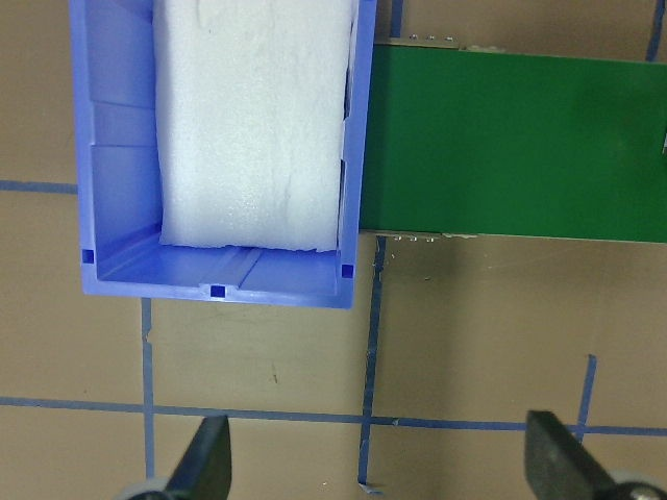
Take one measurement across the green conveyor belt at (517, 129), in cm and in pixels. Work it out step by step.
Actual span: about 14.5 cm
Opposite edges: (513, 234), (520, 56)
Apparent span = sqrt((520 - 513)^2 + (234 - 56)^2) = 178 px
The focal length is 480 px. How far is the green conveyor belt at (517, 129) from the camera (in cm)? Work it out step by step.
Distance from the camera = focal length * actual span / apparent span = 480 * 14.5 / 178 = 39.1 cm
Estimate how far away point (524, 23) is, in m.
0.448
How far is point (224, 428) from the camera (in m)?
0.139
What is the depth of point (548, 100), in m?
0.396
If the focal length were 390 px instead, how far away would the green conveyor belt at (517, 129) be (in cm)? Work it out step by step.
Distance from the camera = focal length * actual span / apparent span = 390 * 14.5 / 178 = 31.8 cm
